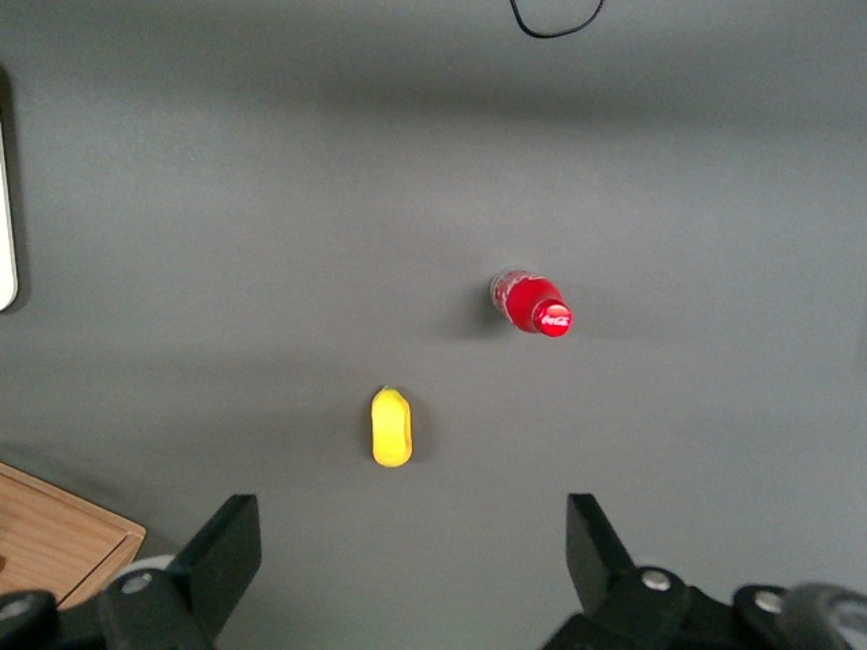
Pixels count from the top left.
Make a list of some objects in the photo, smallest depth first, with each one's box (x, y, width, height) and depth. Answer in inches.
- red soda bottle: [490, 268, 83, 69], 18.2 in
- yellow oblong block: [371, 386, 41, 81], 22.5 in

